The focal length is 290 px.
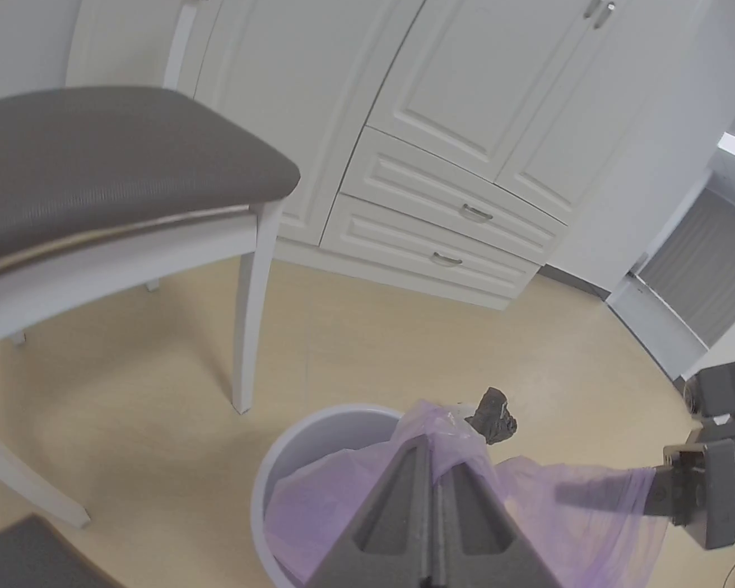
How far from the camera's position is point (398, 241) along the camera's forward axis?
0.860 m

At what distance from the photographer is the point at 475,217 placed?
814 millimetres

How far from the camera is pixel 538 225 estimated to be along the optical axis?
33.51 inches

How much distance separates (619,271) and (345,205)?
236.7 cm

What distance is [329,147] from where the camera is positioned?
2.179ft

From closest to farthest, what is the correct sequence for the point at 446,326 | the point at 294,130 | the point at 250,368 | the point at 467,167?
the point at 250,368 < the point at 294,130 < the point at 467,167 < the point at 446,326

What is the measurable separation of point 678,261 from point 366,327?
6.725 meters

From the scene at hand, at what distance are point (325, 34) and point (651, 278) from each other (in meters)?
6.846

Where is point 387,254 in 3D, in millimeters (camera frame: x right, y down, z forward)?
(61, -121, 890)

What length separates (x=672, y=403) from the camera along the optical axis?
3.510ft

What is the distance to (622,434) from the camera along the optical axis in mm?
752

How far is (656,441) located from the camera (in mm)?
765

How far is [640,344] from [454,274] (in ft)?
6.260

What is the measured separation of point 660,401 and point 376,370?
5.451ft

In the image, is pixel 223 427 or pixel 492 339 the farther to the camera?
pixel 492 339

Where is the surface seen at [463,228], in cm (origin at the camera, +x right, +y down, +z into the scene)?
(28.5, -20.3, 83.7)

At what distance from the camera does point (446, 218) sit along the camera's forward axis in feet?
2.666

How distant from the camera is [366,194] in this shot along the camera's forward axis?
0.750m

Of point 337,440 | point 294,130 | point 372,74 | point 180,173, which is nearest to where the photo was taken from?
point 180,173

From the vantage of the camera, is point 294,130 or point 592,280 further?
point 592,280

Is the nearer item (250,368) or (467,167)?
(250,368)

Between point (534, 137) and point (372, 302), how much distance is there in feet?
2.228

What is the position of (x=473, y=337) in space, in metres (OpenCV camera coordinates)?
(0.352, 0.148, 0.922)
